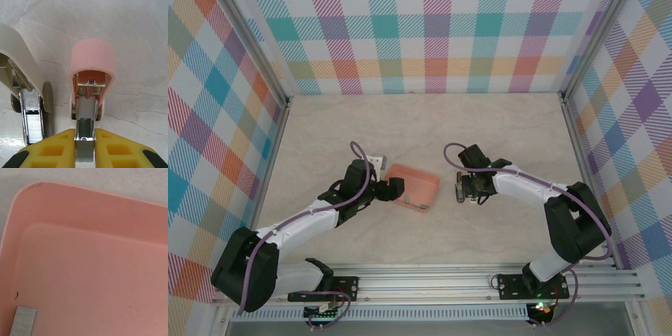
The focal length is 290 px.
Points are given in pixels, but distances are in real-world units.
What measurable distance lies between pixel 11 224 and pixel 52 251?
4.5 centimetres

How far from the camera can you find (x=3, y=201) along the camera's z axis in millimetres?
208

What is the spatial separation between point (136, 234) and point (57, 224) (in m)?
0.059

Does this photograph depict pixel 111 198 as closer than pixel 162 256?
Yes

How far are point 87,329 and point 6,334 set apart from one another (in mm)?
50

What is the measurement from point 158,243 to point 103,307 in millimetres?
69

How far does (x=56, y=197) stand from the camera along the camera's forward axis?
0.181m

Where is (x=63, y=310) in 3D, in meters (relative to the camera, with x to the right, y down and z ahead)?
(-0.013, 0.038, 0.191)

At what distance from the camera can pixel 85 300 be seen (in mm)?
196

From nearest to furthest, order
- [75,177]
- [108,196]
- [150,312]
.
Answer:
[108,196]
[150,312]
[75,177]

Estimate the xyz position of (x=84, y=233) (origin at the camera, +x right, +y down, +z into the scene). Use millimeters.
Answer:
(0, -13, 212)

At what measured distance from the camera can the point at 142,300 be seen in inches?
8.10

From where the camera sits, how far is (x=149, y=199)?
240 millimetres

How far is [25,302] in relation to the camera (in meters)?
0.187

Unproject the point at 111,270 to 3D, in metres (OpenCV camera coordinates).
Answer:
(0.020, 0.013, 0.208)

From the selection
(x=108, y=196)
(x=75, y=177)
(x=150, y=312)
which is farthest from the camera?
(x=75, y=177)

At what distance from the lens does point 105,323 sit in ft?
0.636

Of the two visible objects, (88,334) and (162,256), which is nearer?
(88,334)

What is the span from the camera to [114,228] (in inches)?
8.24

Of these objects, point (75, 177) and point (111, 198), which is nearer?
point (111, 198)

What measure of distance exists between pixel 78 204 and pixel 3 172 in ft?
0.222

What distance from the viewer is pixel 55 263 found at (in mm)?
200

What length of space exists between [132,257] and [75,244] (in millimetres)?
44
